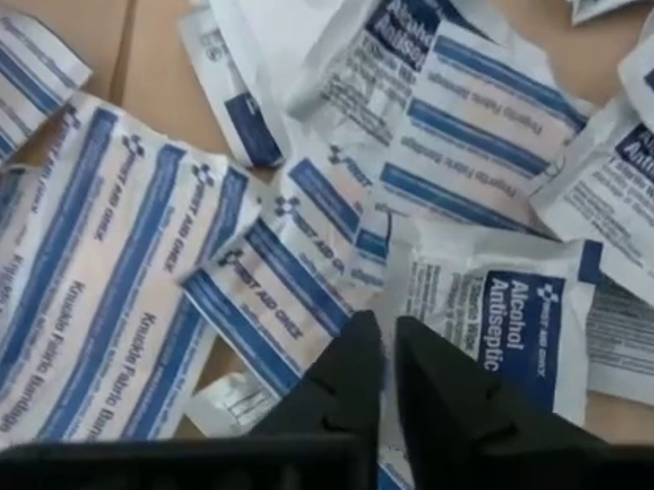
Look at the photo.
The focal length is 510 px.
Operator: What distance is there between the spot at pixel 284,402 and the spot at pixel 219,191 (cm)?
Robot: 6.9
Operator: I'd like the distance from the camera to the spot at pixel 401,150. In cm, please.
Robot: 11.9
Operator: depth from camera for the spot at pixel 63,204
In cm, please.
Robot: 12.7
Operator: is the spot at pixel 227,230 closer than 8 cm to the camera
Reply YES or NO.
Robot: NO
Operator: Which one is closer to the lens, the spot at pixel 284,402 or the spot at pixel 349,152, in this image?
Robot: spot at pixel 284,402
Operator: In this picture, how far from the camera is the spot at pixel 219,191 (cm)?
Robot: 12.5
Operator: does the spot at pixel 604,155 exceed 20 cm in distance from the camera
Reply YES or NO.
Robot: NO
